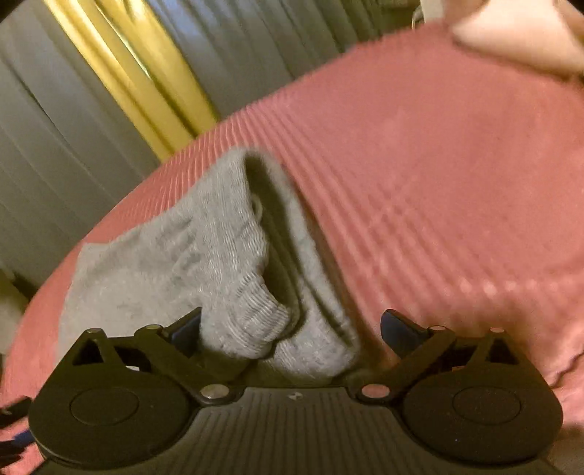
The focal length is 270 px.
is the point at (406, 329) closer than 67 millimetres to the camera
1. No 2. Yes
1
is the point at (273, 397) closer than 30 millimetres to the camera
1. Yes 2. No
2
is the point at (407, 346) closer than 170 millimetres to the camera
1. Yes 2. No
1
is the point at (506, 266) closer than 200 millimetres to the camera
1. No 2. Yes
2
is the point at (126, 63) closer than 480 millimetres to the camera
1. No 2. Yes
1
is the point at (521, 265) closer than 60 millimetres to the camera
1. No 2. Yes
1
